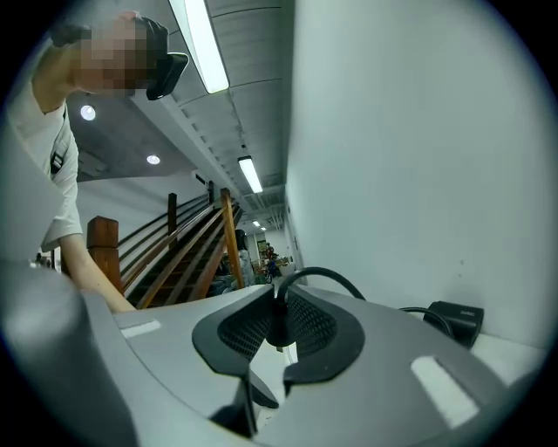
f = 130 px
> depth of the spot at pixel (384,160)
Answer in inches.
roughly 11.6 inches
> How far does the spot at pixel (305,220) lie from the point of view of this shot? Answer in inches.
roughly 63.2 inches
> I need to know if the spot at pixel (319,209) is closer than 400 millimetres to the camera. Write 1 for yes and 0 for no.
0
